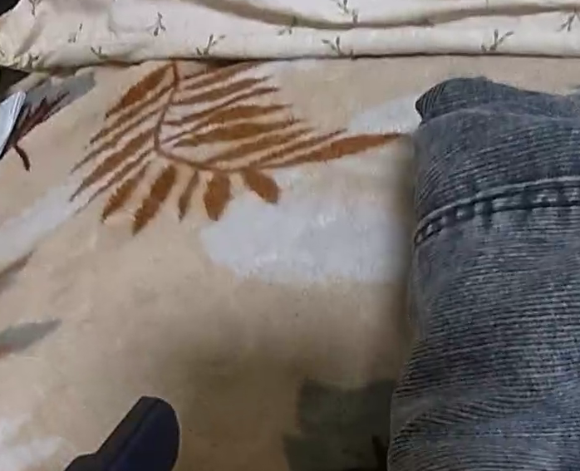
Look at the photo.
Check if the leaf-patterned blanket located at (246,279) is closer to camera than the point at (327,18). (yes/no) yes
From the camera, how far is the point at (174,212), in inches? about 7.9 in
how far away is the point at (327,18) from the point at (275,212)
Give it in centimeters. about 12.5 cm
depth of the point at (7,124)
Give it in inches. about 11.6 in
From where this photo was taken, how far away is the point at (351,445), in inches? about 4.9 in
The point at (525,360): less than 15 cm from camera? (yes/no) yes
